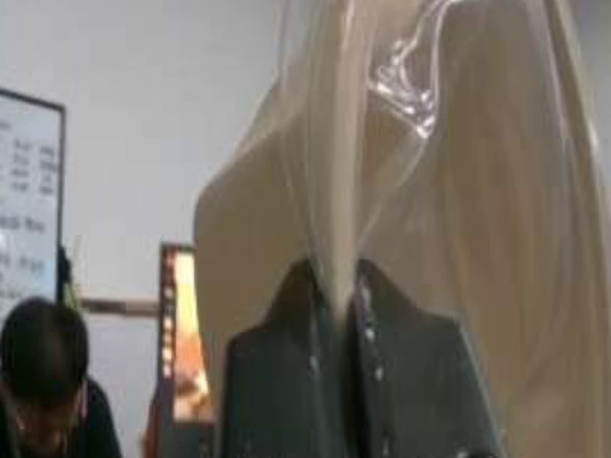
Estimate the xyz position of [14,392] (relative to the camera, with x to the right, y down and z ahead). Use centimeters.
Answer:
(-63.4, 26.7, 156.5)

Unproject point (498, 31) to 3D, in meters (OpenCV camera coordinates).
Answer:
(0.051, -0.040, 0.202)

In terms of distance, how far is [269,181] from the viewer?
158 millimetres

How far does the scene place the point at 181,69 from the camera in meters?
3.67

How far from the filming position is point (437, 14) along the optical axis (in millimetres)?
191

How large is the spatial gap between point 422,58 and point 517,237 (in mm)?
50

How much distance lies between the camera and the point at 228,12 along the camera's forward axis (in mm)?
4012

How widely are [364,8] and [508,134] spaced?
0.237 ft

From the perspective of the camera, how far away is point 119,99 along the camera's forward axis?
3.31m

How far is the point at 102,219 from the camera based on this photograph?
320.1cm

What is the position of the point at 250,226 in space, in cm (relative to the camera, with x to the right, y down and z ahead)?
(-1.2, 0.0, 16.2)

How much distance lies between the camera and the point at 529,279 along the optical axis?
0.690 feet

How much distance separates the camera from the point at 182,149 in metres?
3.68

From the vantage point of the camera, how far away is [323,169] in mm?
142
